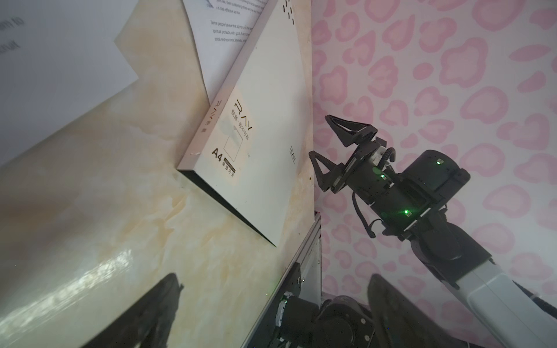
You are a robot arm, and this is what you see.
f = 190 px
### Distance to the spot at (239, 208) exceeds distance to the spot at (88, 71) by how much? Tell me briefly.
About 12.6 cm further away.

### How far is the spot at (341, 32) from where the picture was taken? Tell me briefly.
48.9 cm or so.

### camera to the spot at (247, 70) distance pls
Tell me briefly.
About 22.6 cm.

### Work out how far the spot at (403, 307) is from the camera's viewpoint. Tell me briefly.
Estimated at 7.0 cm.

